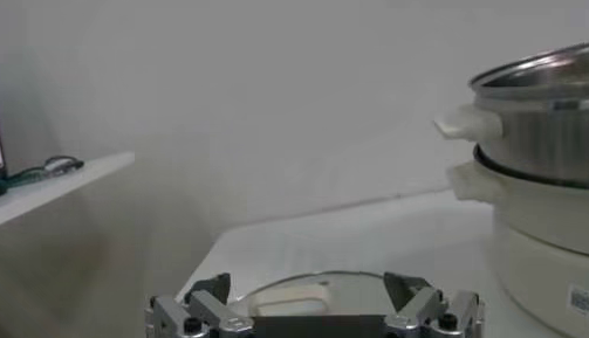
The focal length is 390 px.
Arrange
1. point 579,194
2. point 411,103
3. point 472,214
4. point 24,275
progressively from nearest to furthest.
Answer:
point 579,194 < point 472,214 < point 411,103 < point 24,275

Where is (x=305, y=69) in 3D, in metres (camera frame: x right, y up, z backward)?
(0.018, 0.175, -0.692)

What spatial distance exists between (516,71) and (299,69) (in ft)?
1.169

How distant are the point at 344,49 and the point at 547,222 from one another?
462 millimetres

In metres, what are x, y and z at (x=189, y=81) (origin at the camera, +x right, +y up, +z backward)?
(-0.198, 0.163, -0.725)

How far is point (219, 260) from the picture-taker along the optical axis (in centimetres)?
65.3

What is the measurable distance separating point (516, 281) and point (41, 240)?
94.5 centimetres

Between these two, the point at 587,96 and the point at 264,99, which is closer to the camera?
the point at 587,96

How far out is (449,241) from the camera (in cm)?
53.0

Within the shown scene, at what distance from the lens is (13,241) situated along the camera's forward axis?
0.877 m

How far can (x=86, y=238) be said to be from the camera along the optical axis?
0.847 meters

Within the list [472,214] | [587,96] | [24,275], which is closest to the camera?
[587,96]

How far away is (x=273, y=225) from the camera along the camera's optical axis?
0.750 metres

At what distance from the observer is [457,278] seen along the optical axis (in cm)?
44.5

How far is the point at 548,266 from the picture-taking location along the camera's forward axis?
1.024ft

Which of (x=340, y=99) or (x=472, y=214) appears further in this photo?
(x=340, y=99)

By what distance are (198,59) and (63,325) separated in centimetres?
74.5

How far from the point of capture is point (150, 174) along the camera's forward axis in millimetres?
786

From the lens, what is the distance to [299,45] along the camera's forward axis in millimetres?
683

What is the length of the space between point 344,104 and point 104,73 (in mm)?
463

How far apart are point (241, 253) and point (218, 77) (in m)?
0.322

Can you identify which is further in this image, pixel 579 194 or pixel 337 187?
pixel 337 187

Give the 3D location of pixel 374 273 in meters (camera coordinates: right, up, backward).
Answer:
(0.104, -0.136, -0.498)
